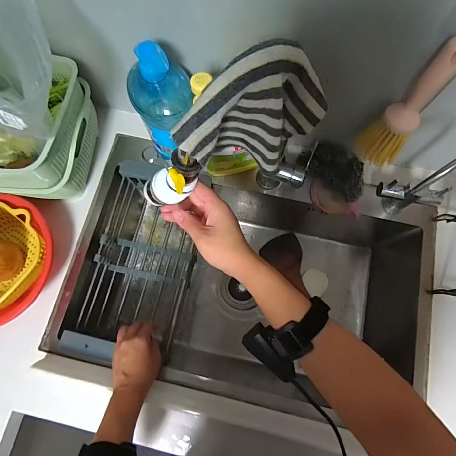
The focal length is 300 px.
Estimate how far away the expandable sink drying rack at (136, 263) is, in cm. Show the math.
Opposite edges: (153, 164), (85, 357)
True size ≈ 42.4 cm
Size in the image = √((153 - 85)² + (357 - 164)²) = 205 px
Distance from the camera = focal length · true size / size in the image = 300 · 42.4 / 205 = 62.0 cm
